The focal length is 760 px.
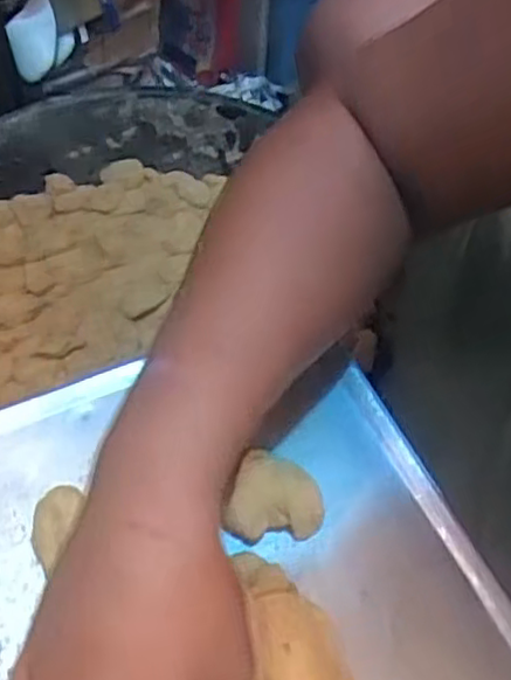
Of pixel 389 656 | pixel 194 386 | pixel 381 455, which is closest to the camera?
pixel 194 386

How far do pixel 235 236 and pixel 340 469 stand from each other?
13.8 centimetres

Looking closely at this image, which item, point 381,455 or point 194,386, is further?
point 381,455

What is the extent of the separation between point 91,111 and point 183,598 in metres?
0.737

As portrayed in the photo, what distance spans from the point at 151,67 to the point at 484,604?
36.47 inches

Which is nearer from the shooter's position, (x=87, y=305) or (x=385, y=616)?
(x=385, y=616)

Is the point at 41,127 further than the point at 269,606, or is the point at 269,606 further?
the point at 41,127

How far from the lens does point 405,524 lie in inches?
15.27

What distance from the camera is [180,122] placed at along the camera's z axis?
90.2 centimetres

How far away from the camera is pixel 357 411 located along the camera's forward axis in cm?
41.8

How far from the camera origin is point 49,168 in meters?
0.899

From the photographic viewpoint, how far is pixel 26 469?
0.392 meters

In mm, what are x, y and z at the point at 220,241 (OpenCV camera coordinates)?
(-16, -45, 339)

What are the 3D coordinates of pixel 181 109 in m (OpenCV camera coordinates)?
(-0.089, -0.276, 0.890)

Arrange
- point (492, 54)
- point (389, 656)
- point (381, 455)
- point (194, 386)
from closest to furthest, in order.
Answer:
point (194, 386) < point (492, 54) < point (389, 656) < point (381, 455)

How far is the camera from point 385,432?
41.3 centimetres

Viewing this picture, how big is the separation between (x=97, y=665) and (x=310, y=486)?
15.5 cm

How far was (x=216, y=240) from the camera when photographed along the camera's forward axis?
340mm

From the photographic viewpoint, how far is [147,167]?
36.54 inches

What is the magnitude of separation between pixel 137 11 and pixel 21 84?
179 mm

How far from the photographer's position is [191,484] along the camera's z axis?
26.7 cm

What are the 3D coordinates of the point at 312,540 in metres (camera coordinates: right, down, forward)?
(0.027, 0.098, 0.380)

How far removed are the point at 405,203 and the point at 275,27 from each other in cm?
69.3
